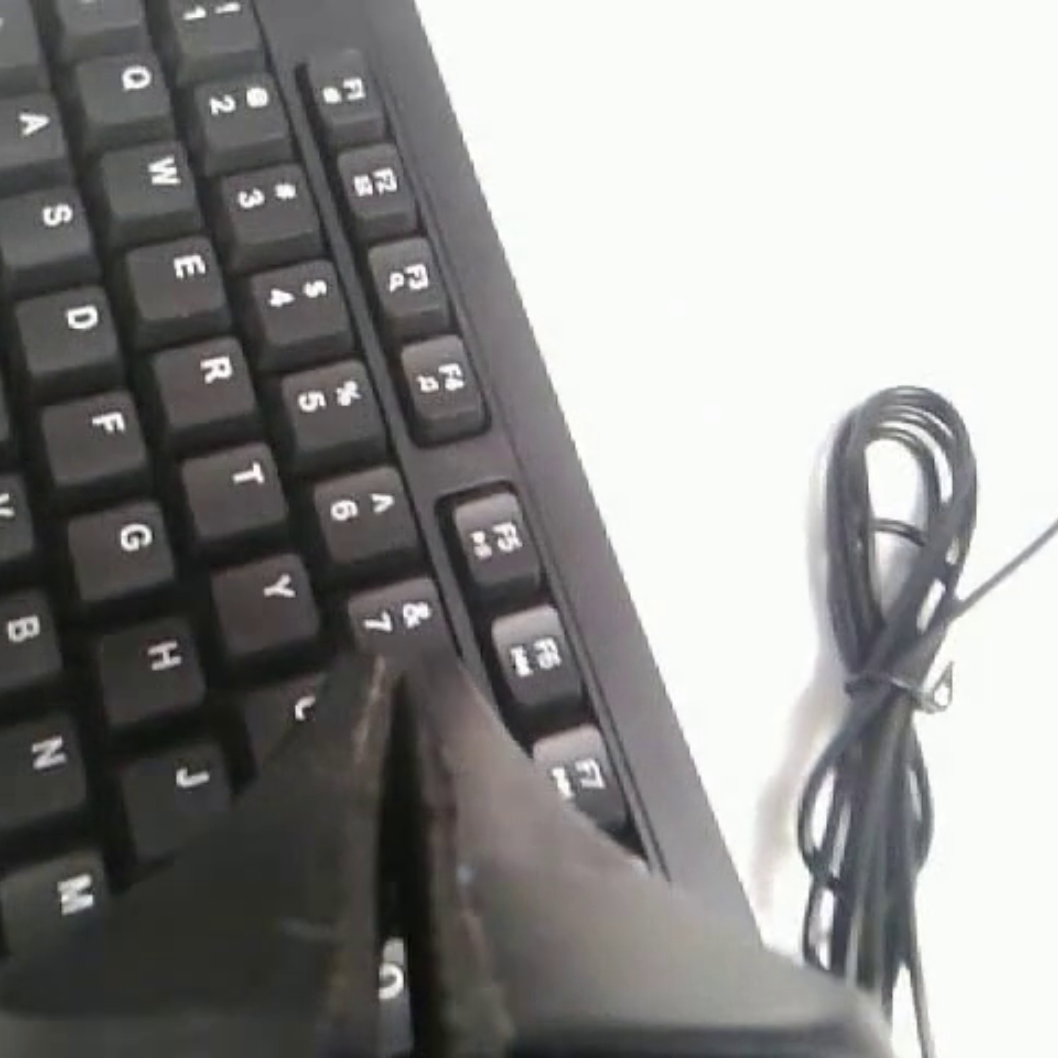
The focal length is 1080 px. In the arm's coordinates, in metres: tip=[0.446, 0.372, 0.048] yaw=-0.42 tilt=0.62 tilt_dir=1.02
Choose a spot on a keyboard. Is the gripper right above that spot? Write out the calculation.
Keyboard: at (117, 395)
Spot straight below the gripper: (361, 787)
Offset right in the image ≈ -0.040 m
Offset up in the image ≈ 0.060 m
Image right, in the arm's axes = (cos(yaw), sin(yaw)) = (cos(-0.42), sin(-0.42)) = (0.913, -0.408)
Image up, in the arm's axes = (-sin(yaw), cos(yaw)) = (0.408, 0.913)
Move = offset right × image right + offset up × image up = -0.040 × (0.913, -0.408) + 0.060 × (0.408, 0.913) = (-0.012, 0.071) m
Target = tip + move = (0.446, 0.372) + (-0.012, 0.071) = (0.434, 0.443) m
Length of the move = √((-0.012)² + 0.071²) = 0.072 m
Lined up (within 0.02 m)? 0.072 ≥ 0.02, so no
